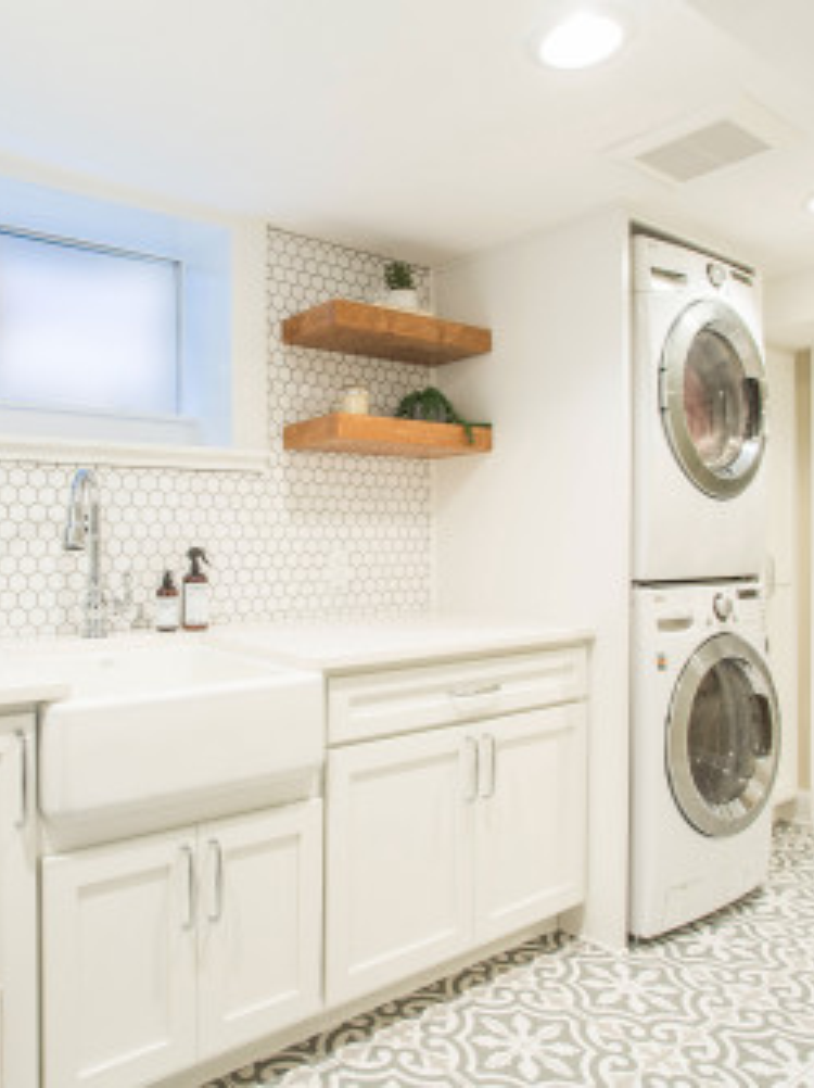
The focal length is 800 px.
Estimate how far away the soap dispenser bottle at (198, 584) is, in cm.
231.8
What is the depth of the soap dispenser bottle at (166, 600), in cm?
228.7
